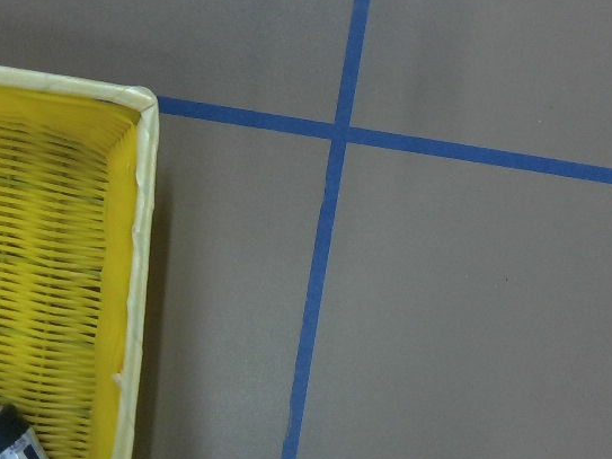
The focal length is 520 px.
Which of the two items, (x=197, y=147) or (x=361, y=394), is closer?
(x=197, y=147)

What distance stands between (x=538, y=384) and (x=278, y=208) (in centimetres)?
21.6

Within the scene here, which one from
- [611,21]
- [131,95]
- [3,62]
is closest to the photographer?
[131,95]

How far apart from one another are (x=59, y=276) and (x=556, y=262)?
32.4 cm

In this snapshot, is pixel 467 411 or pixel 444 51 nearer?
pixel 444 51

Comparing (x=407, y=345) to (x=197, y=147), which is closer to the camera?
(x=197, y=147)

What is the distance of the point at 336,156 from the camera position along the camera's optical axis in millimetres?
335

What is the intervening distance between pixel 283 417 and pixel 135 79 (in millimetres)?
239

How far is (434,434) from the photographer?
0.360 m

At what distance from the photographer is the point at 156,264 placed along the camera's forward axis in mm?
333

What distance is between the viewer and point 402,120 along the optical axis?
0.336m

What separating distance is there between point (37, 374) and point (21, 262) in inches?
2.81

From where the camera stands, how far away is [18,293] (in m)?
0.321

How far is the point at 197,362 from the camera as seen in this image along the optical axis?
1.121 feet

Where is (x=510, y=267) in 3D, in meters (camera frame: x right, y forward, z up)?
(0.137, 0.352, -0.026)

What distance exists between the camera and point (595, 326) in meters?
0.361

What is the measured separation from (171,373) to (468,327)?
0.200 meters

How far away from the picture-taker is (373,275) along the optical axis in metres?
0.346

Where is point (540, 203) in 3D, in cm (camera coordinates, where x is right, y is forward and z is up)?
(15.7, 34.9, 1.7)

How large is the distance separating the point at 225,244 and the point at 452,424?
19.8cm

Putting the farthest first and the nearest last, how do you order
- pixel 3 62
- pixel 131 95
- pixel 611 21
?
pixel 611 21
pixel 3 62
pixel 131 95

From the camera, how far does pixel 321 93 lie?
1.084ft

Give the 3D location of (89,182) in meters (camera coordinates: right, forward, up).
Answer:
(-0.131, 0.313, 0.029)
